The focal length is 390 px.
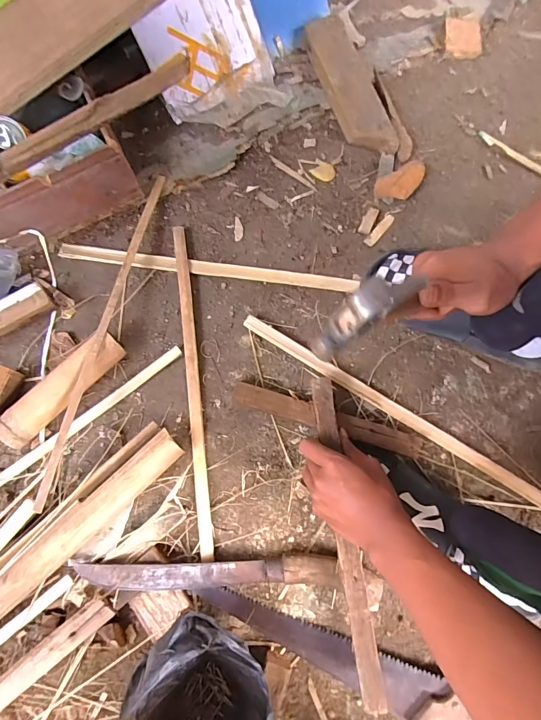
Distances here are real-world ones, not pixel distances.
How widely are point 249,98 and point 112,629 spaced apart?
0.767 metres

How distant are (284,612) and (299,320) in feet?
1.236

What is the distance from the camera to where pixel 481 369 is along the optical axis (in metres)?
0.542

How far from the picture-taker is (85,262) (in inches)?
22.11

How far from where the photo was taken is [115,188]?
1.760ft

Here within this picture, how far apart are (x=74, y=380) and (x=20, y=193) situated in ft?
0.774

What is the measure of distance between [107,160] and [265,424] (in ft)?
1.272

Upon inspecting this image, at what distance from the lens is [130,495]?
46.6 centimetres

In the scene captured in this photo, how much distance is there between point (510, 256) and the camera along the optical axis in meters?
0.365

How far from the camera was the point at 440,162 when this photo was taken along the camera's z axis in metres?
0.620

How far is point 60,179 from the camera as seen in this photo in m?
0.481

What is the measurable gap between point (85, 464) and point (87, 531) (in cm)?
8.8

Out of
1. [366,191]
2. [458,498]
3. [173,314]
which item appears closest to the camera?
[458,498]

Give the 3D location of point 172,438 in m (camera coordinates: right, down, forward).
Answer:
(-0.123, 0.098, 0.473)

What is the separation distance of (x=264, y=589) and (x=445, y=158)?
26.21 inches

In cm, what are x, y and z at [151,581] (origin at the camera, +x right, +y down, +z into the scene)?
(-14.5, 27.0, 45.3)

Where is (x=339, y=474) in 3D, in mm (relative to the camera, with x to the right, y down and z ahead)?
(72, 122, 406)

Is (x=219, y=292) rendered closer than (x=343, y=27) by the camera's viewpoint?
Yes

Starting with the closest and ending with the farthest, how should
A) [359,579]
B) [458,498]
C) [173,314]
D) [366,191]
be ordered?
[359,579], [458,498], [173,314], [366,191]

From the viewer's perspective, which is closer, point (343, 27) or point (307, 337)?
point (307, 337)

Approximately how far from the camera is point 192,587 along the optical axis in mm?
455

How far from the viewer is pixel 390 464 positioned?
0.469 meters

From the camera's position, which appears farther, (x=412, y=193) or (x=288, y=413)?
(x=412, y=193)
